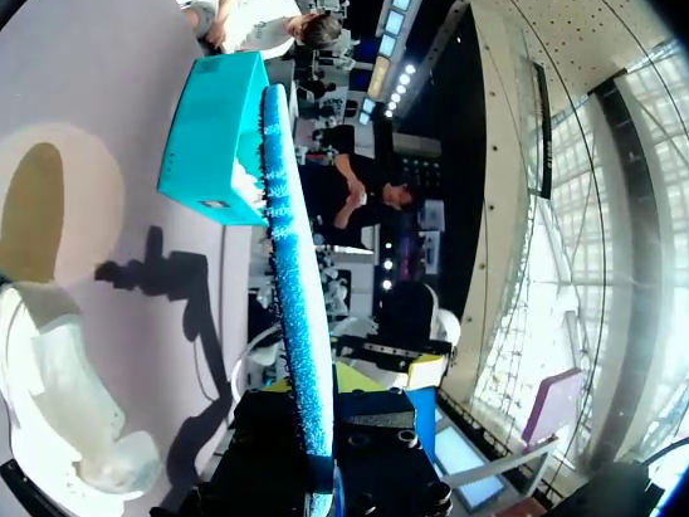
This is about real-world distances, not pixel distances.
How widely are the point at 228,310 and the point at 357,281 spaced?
5763 millimetres

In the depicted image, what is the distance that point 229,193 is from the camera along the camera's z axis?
0.392m

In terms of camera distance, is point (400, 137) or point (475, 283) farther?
point (400, 137)

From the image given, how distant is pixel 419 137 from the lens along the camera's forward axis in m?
6.011

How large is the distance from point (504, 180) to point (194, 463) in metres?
6.695

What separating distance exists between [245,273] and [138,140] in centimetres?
72.6

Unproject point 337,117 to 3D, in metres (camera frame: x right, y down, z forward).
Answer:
(-0.135, -3.568, 6.086)

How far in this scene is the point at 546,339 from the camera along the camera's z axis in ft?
12.640

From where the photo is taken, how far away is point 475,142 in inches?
218.83

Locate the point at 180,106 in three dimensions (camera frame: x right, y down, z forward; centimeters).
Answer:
(-29.3, -28.0, 35.8)

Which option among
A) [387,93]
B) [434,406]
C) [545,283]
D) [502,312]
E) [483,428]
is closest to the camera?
[434,406]

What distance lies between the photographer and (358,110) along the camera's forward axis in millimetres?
6139

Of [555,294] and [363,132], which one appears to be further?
[363,132]

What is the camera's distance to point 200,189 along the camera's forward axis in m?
0.365

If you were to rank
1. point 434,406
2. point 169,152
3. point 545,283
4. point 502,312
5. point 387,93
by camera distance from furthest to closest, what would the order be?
1. point 387,93
2. point 502,312
3. point 545,283
4. point 434,406
5. point 169,152

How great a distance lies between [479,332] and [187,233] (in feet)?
20.187

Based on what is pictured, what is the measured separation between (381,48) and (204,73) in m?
6.645

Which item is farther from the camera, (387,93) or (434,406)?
(387,93)

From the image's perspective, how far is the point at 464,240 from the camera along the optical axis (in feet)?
19.025

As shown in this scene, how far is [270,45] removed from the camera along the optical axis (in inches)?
42.83

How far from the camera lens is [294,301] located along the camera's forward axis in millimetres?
46

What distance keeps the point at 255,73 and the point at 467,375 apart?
646.6 centimetres

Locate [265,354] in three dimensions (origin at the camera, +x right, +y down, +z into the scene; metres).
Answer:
(-0.487, 0.600, 1.543)
